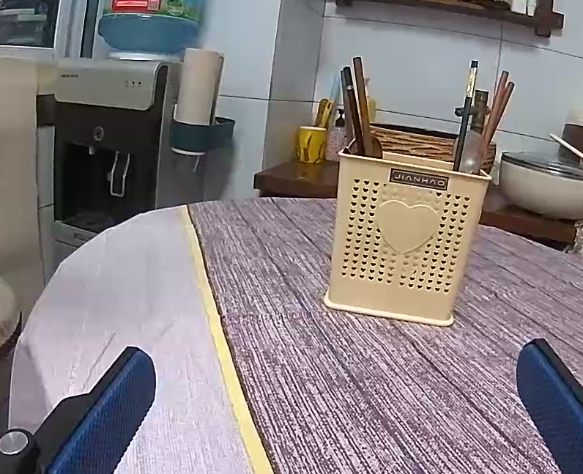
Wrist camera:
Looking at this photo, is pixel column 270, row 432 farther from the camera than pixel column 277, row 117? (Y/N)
N

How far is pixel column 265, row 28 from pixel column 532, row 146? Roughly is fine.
902 millimeters

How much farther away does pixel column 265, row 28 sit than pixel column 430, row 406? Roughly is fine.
748 millimeters

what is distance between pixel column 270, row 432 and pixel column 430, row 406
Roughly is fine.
119 millimeters

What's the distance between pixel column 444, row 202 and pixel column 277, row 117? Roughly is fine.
864 millimeters

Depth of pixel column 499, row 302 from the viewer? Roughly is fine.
481 millimeters

